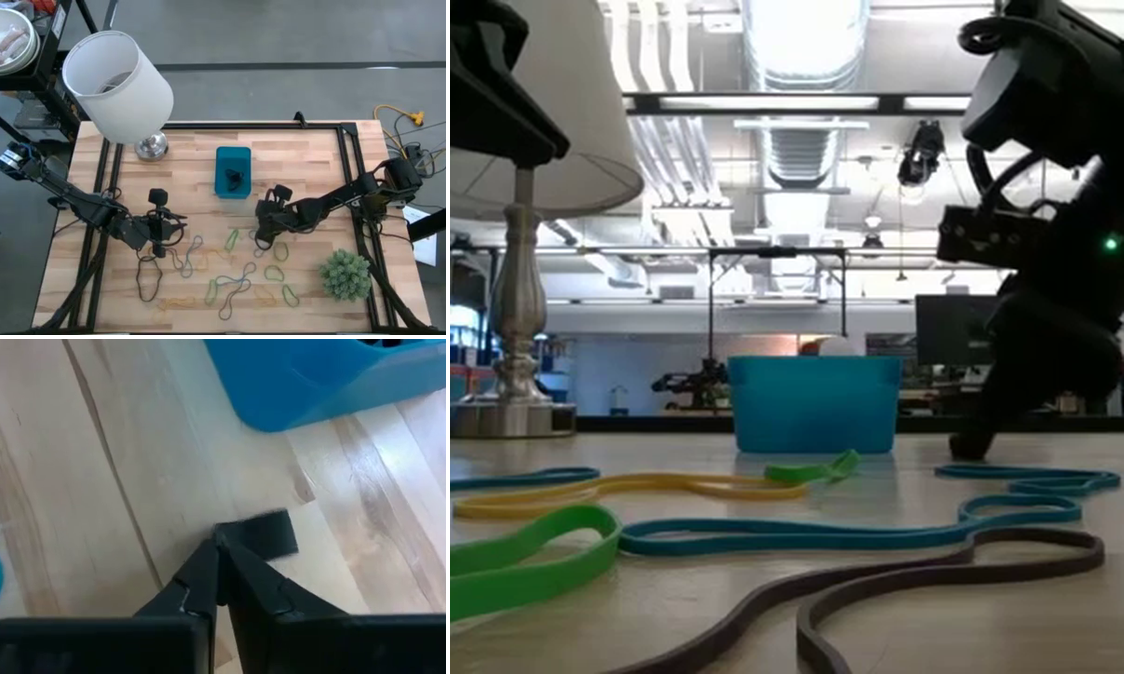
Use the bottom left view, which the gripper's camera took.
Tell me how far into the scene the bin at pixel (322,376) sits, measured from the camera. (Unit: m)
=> Roughly 0.102 m from the viewpoint.
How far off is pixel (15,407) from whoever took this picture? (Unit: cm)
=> The depth is 11.1 cm.
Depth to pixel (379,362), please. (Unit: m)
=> Estimated at 0.095 m.
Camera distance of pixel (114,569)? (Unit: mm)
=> That's 110 mm.
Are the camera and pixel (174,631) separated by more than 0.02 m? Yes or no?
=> yes
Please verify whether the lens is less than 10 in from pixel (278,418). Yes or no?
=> yes
